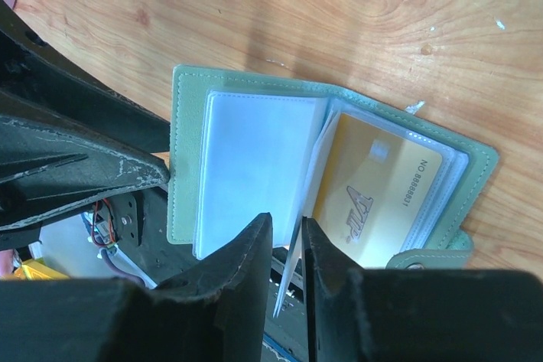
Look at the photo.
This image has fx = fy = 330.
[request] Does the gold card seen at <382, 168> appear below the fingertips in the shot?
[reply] no
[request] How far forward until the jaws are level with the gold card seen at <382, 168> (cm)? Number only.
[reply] 2.6
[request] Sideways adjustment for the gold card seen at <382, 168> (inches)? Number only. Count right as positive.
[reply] 1.8
